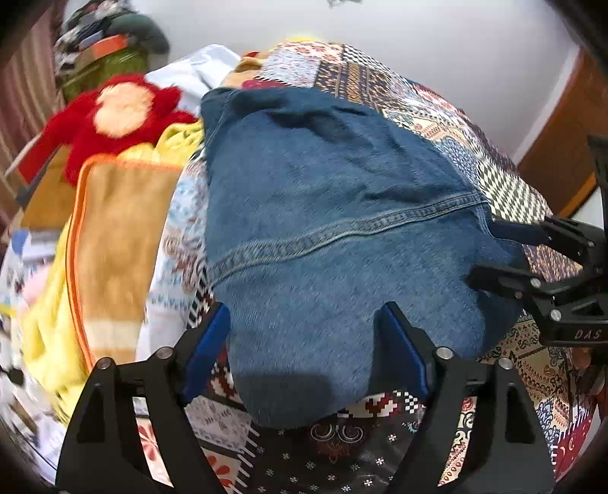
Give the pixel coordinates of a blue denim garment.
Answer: (334, 212)
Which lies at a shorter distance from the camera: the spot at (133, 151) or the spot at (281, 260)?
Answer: the spot at (281, 260)
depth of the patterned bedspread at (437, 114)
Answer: ~35.1 cm
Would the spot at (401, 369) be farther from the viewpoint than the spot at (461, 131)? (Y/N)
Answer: N
